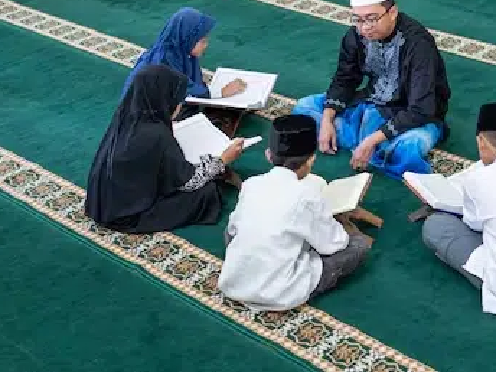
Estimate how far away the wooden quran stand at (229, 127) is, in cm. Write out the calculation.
Edge pixels: (228, 108), (225, 184)
Actual size ≈ 32.3 cm
Size in pixels = sqrt((228 - 225)^2 + (184 - 108)^2) = 76 px
Focal length ≈ 1050 px
Depth = focal length * actual size / size in pixels = 1050 * 32.3 / 76 = 446.2 cm
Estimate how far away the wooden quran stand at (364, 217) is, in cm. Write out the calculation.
Edge pixels: (337, 220), (371, 237)
Actual size ≈ 13.4 cm
Size in pixels = sqrt((371 - 337)^2 + (237 - 220)^2) = 38 px
Depth = focal length * actual size / size in pixels = 1050 * 13.4 / 38 = 370.3 cm
